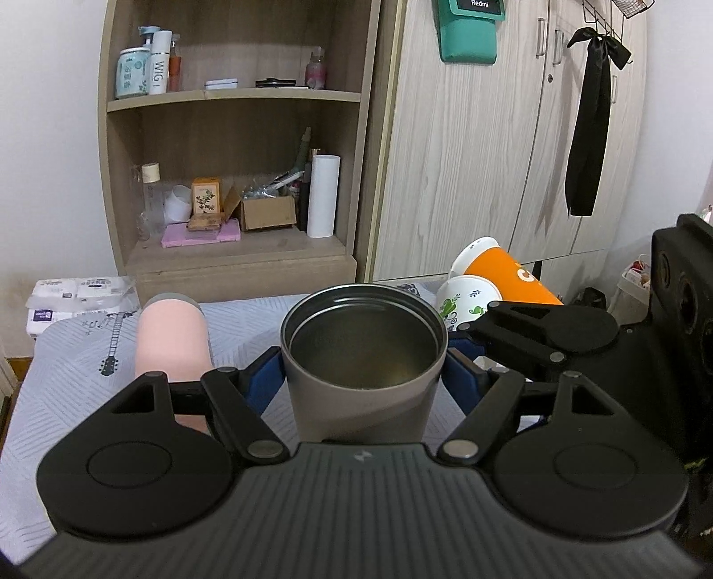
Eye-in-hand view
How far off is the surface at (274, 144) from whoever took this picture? 0.782 meters or so.
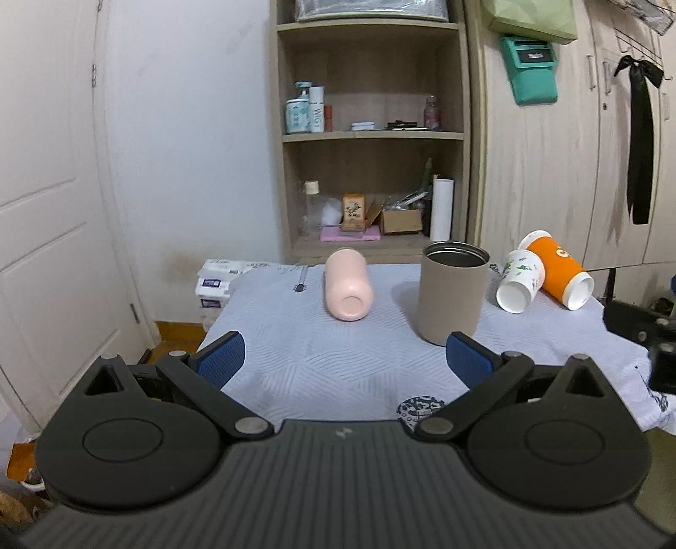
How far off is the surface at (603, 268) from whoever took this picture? 0.767 meters or so.
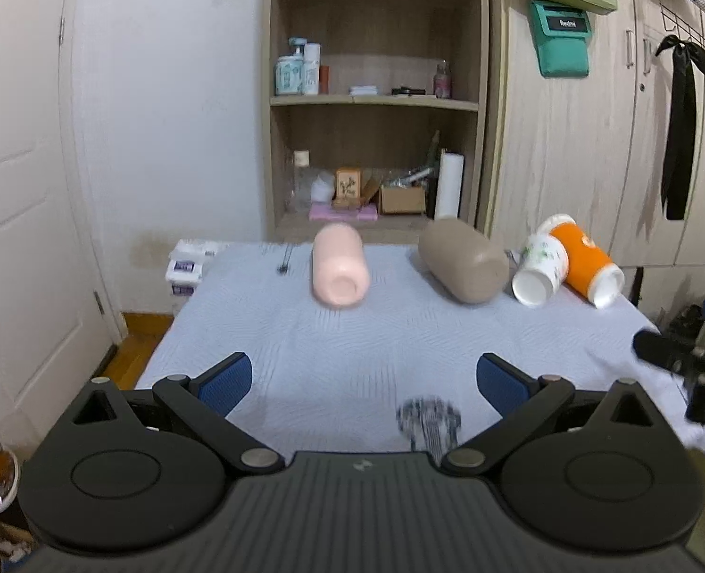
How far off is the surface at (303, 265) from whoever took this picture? 0.470 meters or so.
